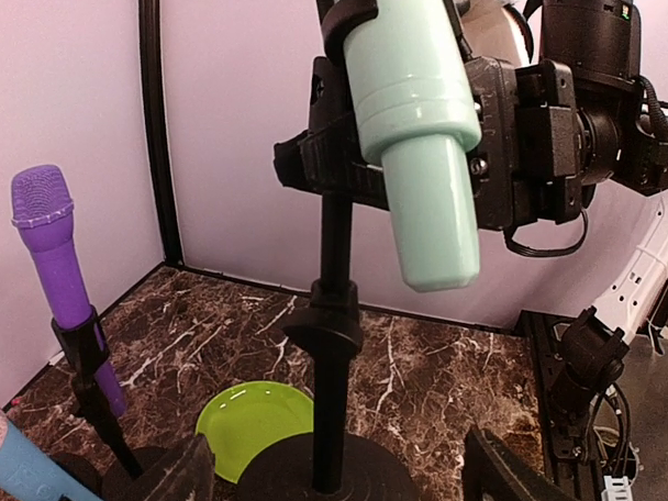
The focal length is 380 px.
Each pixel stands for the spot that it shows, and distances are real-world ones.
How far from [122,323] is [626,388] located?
0.836 metres

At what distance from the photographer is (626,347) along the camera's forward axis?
0.336 meters

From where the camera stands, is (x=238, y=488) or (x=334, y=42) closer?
(x=334, y=42)

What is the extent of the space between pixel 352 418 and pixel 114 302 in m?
0.485

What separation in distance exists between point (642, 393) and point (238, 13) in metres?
0.904

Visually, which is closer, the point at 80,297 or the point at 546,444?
the point at 80,297

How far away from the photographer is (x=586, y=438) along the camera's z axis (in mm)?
366

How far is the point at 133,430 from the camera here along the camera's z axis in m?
0.387

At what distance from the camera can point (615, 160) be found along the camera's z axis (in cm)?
18.2

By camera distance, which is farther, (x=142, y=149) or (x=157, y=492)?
(x=142, y=149)

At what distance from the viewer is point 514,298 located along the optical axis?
62.7cm

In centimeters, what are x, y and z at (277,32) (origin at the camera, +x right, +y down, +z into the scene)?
(-8.9, -34.8, 53.0)

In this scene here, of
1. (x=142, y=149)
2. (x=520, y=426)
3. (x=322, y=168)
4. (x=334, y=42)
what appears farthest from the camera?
(x=142, y=149)

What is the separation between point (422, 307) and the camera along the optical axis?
2.264ft

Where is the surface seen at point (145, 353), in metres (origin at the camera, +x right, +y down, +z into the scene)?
(-0.283, 0.154, 0.505)

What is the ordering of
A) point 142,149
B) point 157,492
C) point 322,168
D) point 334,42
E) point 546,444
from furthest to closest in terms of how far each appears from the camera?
point 142,149 → point 546,444 → point 322,168 → point 334,42 → point 157,492

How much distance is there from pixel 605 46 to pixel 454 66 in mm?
142

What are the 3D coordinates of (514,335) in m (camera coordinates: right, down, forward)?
(0.331, 0.155, 0.625)

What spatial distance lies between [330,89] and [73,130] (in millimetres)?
555

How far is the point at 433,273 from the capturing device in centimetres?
8.5

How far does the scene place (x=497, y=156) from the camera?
126mm

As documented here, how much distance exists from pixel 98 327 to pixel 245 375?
25.8 cm

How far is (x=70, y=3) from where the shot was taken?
15.35 inches
